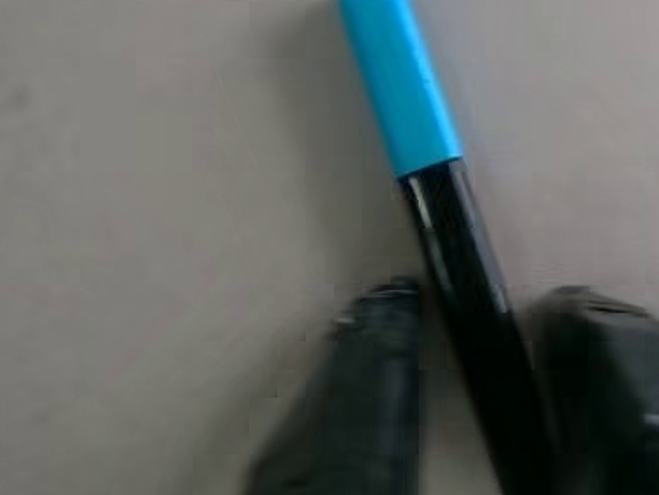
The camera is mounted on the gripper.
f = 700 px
### What's the distance to the blue pen at x=444, y=239 from the camera position in cm? Tell me briefly.
Roughly 9.6 cm from the viewpoint.

### how far away is the spot at x=276, y=297 from the camera in this shot
Give it in cm. Tell me briefly.
Somewhere near 10.4 cm.

### Work out how far the spot at x=152, y=227 is from the camera's viewpoint. Give it in cm. Tell me briefly.
Around 10.7 cm.

